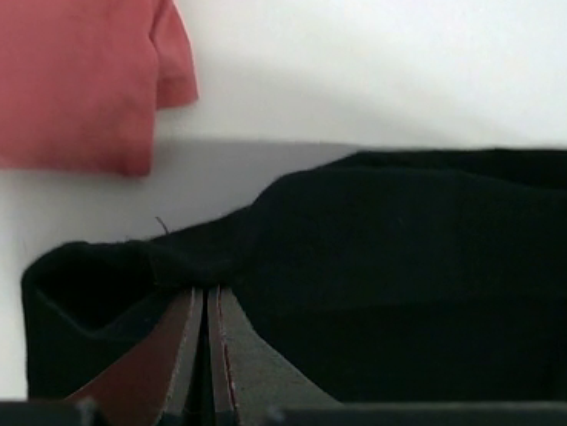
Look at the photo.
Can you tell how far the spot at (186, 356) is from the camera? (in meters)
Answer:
The camera is 0.095 m from the spot at (186, 356).
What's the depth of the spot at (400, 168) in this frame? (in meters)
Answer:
Looks like 0.330 m.
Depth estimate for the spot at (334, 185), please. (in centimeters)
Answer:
Roughly 31.8 cm.
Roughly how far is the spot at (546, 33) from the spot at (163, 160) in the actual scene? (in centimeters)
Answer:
~22.4 cm
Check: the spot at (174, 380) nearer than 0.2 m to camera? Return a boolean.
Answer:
True
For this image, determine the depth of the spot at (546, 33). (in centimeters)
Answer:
35.5 cm from the camera.
